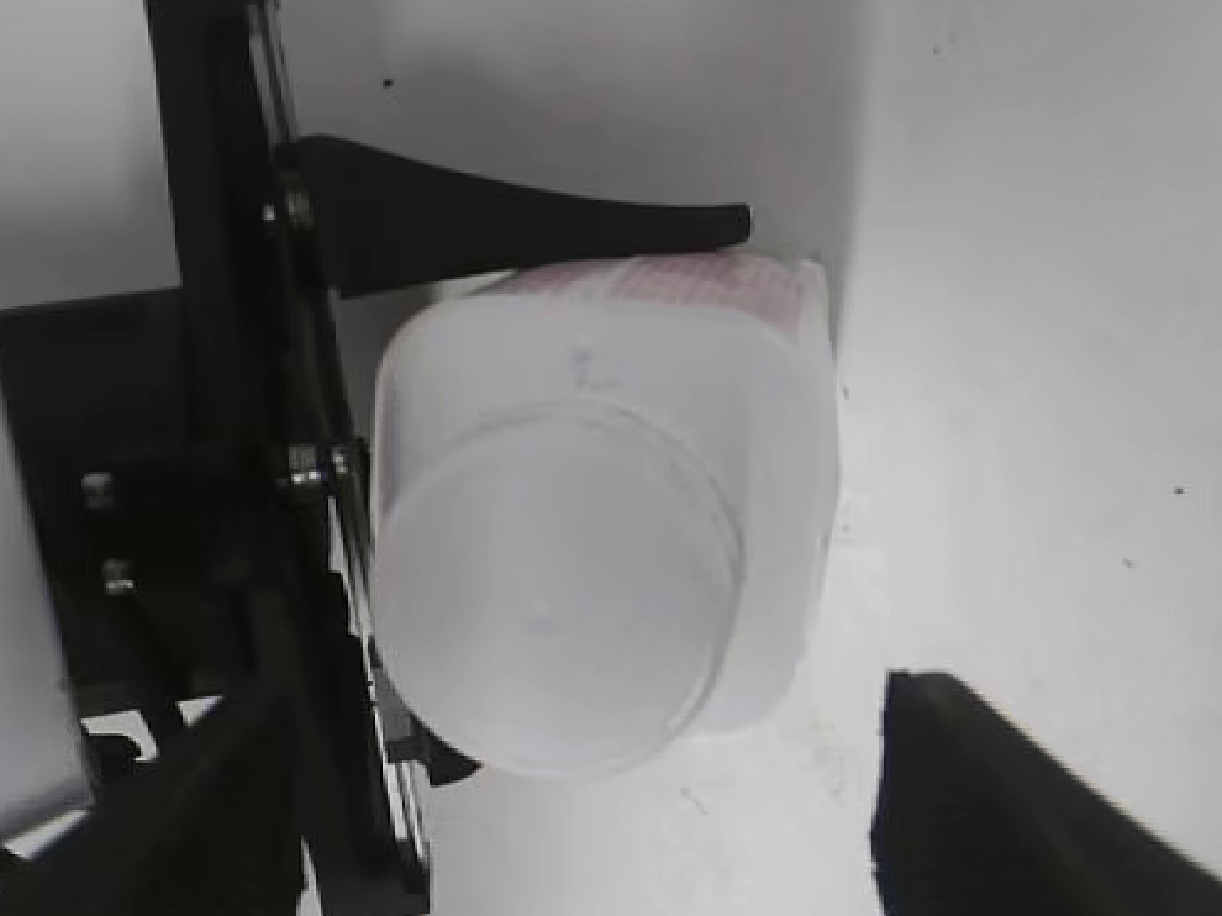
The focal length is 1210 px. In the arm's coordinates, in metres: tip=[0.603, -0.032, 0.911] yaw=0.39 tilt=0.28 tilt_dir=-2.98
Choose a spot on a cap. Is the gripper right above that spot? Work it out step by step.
Cap: pixel (561, 583)
Spot straight below the gripper: (603, 740)
Error right in the picture ≈ -0.005 m
Error up in the picture ≈ 0.017 m
Picture right, in the arm's axes = (cos(yaw), sin(yaw)) = (cos(0.39), sin(0.39)) = (0.925, 0.380)
Picture up, in the arm's axes = (-sin(yaw), cos(yaw)) = (-0.380, 0.925)
Move = error right × picture right + error up × picture up = -0.005 × (0.925, 0.380) + 0.017 × (-0.380, 0.925) = (-0.011, 0.014) m
New position = tip + move = (0.603, -0.032) + (-0.011, 0.014) = (0.592, -0.018) m
Distance to move = √((-0.011)² + 0.014²) = 0.018 m
Lined up (within 0.02 m)? 0.018 < 0.02, so yes
